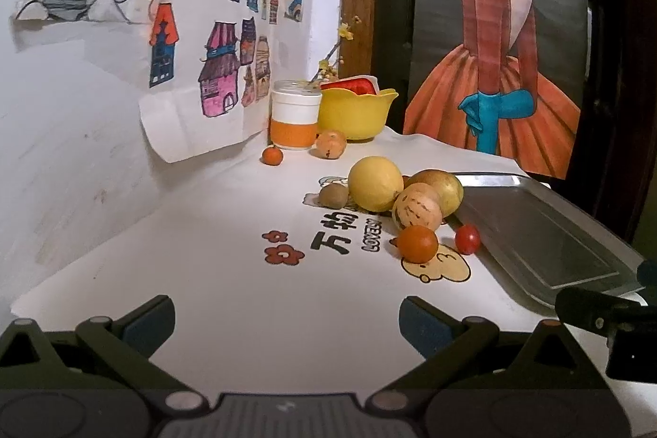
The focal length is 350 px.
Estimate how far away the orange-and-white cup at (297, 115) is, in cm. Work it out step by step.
Actual size ≈ 7.6 cm
Endpoints: (271, 114), (317, 116)
Size in the image = √((317 − 271)² + (116 − 114)²) = 46 px
Depth = focal length × actual size ÷ size in the image = 350 × 7.6 ÷ 46 = 57.8 cm
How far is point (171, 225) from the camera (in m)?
0.29
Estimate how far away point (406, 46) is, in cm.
87.3
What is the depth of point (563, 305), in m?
0.13
